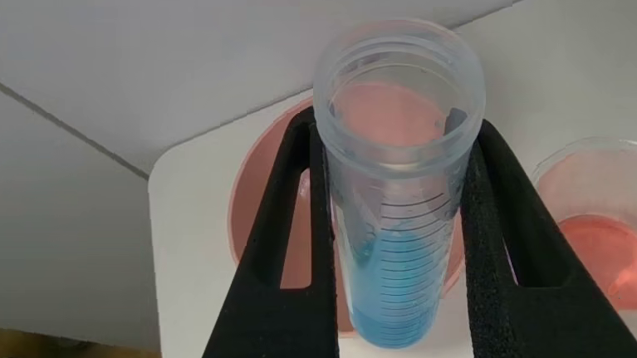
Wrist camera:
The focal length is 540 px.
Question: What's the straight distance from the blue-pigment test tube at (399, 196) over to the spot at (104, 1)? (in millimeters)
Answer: 275 mm

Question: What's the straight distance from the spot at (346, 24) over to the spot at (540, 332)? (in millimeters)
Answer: 338 mm

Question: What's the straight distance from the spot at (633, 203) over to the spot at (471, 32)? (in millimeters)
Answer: 176 mm

